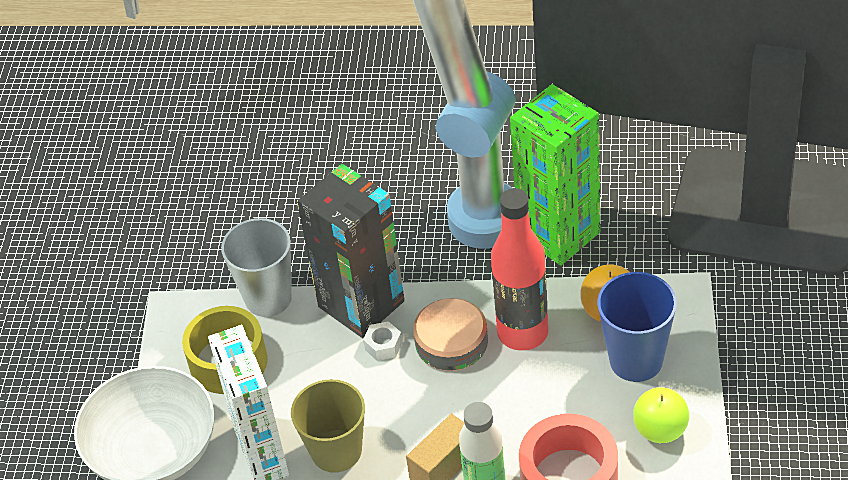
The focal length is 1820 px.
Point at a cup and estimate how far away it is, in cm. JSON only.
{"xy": [636, 312], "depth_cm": 206.2}
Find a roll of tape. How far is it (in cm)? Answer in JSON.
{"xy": [213, 325], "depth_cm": 212.6}
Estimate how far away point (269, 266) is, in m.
2.081
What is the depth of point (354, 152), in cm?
232.8
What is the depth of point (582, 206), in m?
2.139
